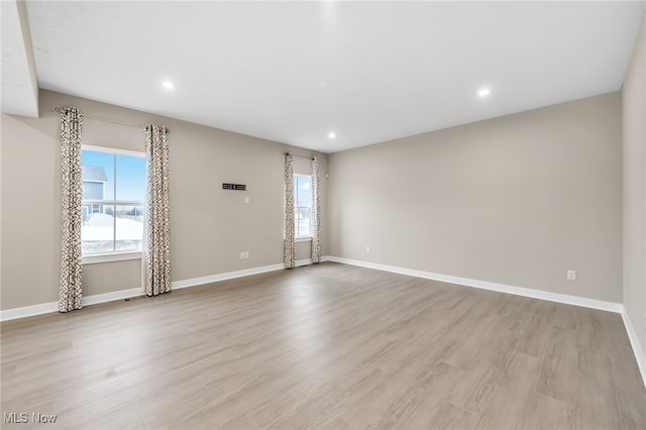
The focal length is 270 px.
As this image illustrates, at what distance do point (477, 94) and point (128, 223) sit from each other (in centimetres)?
538

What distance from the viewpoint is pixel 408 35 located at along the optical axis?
2.39 meters

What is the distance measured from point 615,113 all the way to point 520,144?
1.03m

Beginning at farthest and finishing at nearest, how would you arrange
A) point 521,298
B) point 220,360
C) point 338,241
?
point 338,241, point 521,298, point 220,360

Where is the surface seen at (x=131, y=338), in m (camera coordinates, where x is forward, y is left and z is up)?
(2.78, 1.96, -1.27)

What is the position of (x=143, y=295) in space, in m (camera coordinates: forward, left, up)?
(4.23, 2.80, -1.25)

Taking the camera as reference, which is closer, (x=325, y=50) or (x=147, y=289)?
(x=325, y=50)

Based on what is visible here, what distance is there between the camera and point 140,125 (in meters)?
4.22

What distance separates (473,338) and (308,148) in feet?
17.3

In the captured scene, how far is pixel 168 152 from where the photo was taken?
175 inches

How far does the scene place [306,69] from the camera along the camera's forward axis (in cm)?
295

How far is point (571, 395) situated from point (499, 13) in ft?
9.45

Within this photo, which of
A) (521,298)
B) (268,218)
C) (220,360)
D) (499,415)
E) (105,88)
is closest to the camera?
(499,415)

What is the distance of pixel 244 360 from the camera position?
2357 mm

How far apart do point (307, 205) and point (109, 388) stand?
5241 mm

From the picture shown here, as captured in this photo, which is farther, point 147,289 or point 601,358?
point 147,289

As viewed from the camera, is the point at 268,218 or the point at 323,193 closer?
the point at 268,218

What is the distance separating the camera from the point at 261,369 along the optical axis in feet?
7.28

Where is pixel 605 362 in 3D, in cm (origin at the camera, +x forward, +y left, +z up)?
(232, -242, -127)

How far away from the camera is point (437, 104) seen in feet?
12.8

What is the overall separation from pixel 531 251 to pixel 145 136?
6226mm

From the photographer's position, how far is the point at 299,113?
428 cm

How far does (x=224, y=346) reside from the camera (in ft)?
8.55
